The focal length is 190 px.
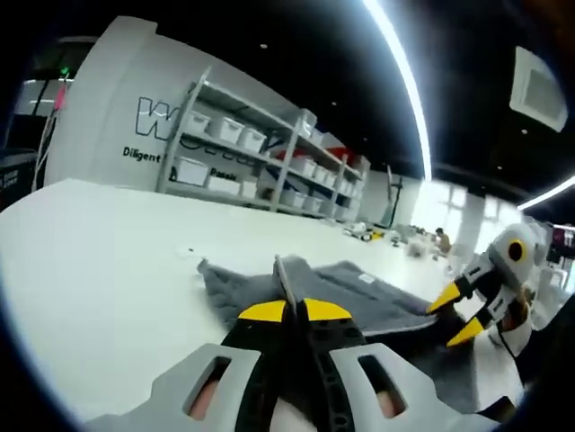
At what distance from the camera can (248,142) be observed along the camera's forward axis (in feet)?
7.835

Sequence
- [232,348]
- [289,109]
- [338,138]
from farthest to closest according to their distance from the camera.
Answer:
1. [338,138]
2. [289,109]
3. [232,348]

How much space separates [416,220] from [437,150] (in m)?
2.363

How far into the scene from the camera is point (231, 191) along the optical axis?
276.7 cm

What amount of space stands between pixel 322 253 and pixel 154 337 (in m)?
0.504

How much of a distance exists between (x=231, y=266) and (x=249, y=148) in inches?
93.86

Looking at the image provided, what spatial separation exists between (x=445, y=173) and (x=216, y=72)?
6399 mm

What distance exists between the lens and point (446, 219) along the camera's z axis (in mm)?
4322

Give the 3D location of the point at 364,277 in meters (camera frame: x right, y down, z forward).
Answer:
(0.167, 0.141, 0.396)

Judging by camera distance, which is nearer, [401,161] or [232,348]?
[232,348]

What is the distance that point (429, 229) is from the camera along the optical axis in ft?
15.296

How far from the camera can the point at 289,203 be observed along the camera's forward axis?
367.9cm

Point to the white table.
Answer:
[90, 261]

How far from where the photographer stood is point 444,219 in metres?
4.369

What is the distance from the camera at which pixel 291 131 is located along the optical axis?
2.842 m

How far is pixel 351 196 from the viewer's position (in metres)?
4.608

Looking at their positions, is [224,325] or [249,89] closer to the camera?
[224,325]

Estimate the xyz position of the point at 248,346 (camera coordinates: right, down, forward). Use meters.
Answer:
(-0.019, 0.058, 0.069)
